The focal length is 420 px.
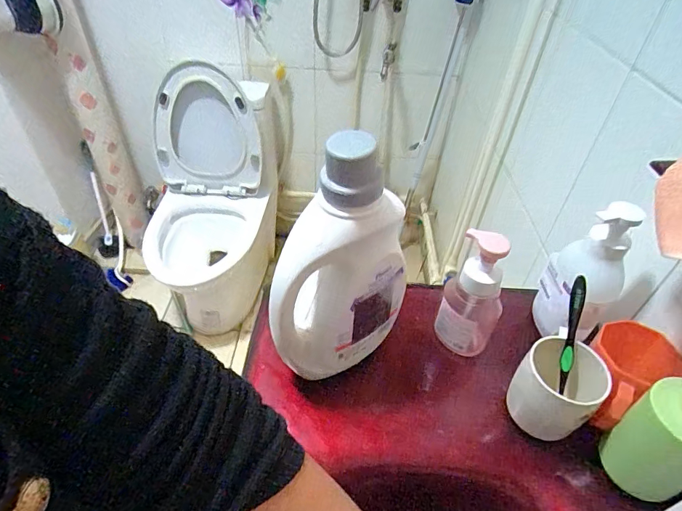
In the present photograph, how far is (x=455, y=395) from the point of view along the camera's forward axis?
54.3cm

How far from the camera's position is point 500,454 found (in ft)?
1.626

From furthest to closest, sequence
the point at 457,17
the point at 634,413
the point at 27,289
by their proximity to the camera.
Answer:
the point at 457,17, the point at 634,413, the point at 27,289

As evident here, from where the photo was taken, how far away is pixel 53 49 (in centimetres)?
121.4

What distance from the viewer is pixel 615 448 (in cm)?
43.5

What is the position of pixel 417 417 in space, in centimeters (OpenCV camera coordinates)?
(9.5, 20.1, 51.9)

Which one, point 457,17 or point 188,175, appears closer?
point 457,17

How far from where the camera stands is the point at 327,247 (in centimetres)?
40.2

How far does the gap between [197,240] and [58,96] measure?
0.610 meters

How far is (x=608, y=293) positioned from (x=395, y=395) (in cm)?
28.6

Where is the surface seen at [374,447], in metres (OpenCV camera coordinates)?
(0.040, 0.230, 0.499)

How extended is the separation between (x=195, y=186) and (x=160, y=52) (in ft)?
1.399

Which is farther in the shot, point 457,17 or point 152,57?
point 152,57

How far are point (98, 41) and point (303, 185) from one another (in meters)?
0.816

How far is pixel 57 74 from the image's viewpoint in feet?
4.132

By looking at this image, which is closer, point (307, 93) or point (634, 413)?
point (634, 413)

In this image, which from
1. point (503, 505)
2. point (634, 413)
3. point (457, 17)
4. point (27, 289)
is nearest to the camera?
point (27, 289)

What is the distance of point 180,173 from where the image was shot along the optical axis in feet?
4.758

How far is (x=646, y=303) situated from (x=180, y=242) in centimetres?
140.4

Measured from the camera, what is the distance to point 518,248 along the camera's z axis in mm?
1208

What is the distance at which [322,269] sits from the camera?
42.2 cm

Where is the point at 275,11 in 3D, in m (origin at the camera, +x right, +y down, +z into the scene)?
(-0.187, -0.698, 1.192)

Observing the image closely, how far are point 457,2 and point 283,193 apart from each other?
103.2cm
